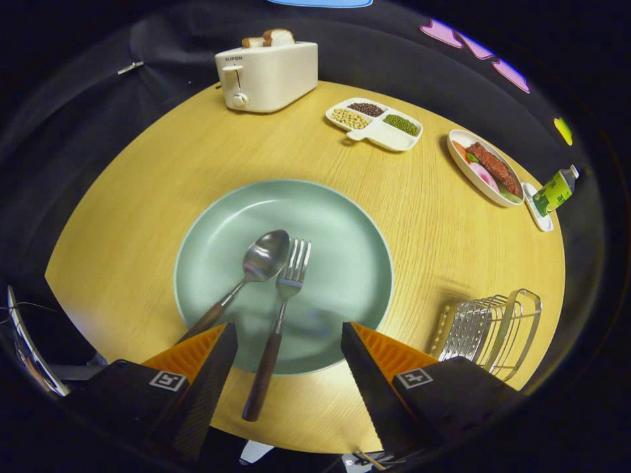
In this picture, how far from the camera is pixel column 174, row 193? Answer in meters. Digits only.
0.238
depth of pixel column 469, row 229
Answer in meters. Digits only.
0.248
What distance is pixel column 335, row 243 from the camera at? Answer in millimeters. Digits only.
217
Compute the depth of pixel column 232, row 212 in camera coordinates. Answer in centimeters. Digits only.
20.9
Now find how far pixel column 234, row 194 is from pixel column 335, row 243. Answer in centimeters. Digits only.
11.6
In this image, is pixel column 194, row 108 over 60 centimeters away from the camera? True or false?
False
